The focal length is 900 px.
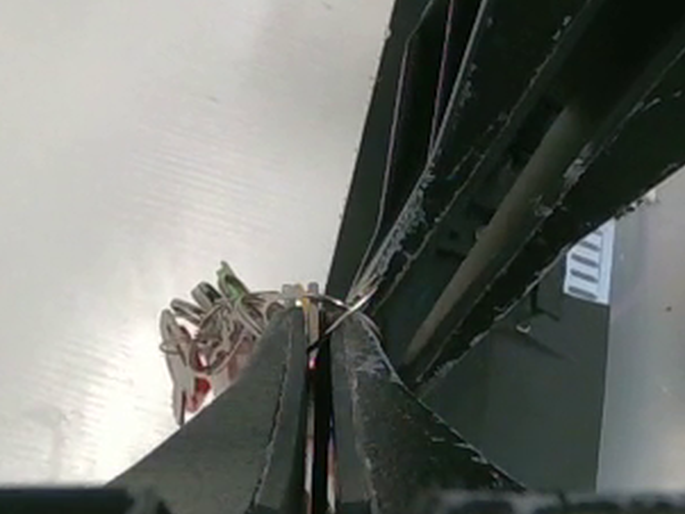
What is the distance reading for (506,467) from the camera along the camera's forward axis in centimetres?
46.4

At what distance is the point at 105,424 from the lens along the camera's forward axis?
0.425 m

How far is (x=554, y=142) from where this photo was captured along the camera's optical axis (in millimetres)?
147

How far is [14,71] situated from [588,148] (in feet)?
1.334

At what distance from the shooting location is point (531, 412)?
18.83 inches

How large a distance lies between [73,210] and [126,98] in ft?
0.238

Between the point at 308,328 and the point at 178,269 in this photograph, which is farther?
the point at 178,269

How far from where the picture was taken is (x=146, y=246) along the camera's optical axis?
461mm

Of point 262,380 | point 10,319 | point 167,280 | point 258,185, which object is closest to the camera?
point 262,380

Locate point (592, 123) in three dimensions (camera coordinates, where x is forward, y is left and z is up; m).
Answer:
(0.143, -0.040, 0.021)

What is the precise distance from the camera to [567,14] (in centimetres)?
13.8

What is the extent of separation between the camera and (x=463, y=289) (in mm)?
154

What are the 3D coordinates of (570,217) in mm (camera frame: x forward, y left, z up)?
(146, -37, 7)

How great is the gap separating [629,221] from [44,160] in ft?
1.122

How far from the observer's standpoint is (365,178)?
51.1cm

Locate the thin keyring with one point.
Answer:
[358,303]

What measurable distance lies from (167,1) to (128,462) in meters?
0.265

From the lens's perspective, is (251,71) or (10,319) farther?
(251,71)
